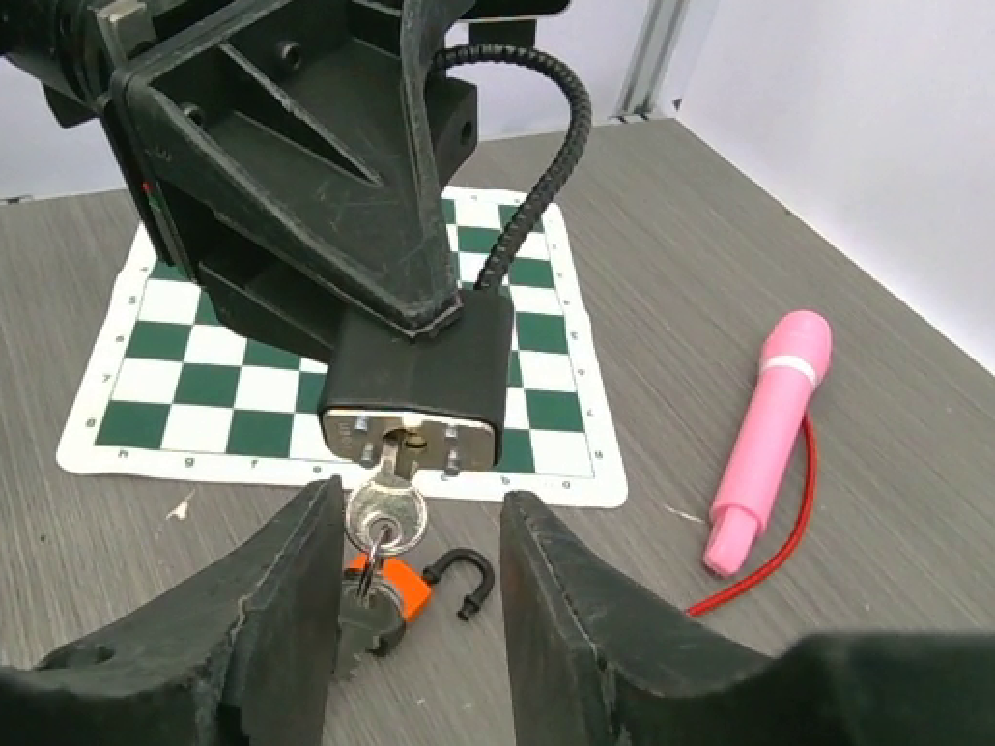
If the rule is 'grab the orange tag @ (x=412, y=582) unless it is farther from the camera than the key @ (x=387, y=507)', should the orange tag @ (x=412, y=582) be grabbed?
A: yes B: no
B
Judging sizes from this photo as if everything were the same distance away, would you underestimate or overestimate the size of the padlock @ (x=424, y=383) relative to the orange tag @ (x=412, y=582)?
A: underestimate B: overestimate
B
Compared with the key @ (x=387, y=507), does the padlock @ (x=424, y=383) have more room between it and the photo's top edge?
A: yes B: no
B
